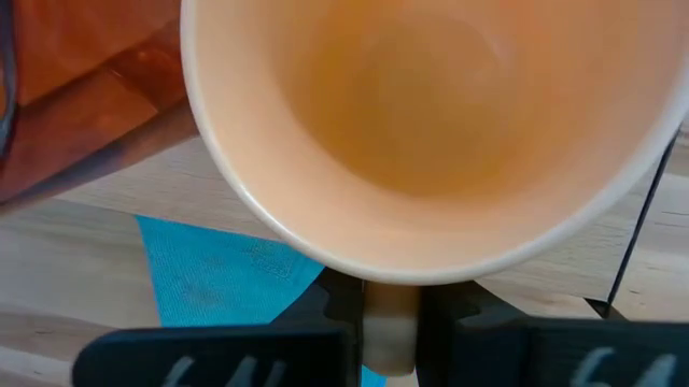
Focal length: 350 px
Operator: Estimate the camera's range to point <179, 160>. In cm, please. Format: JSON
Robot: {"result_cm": 17}
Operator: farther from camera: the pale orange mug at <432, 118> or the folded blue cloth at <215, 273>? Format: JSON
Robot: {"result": "folded blue cloth"}
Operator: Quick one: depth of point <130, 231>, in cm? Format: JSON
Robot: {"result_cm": 24}
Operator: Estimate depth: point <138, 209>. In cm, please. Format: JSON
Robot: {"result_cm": 19}
